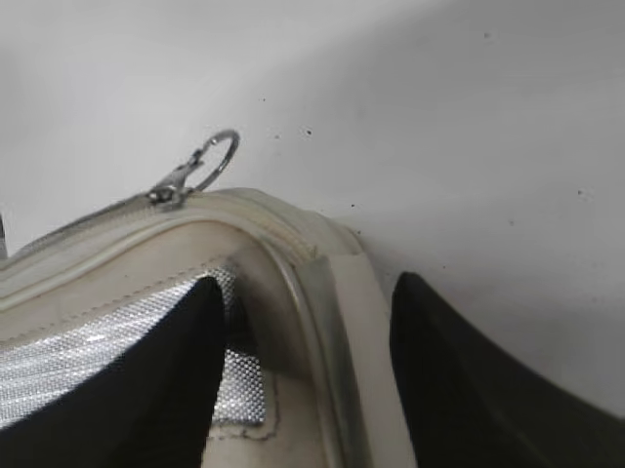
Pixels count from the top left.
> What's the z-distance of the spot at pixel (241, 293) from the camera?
approximately 12.2 centimeters
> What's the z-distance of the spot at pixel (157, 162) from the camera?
approximately 28.2 centimeters
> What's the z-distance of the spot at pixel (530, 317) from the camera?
approximately 21.9 centimeters
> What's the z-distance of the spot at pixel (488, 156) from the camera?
approximately 22.8 centimeters
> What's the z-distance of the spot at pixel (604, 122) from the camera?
approximately 21.4 centimeters
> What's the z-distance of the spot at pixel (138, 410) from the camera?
approximately 6.8 centimeters
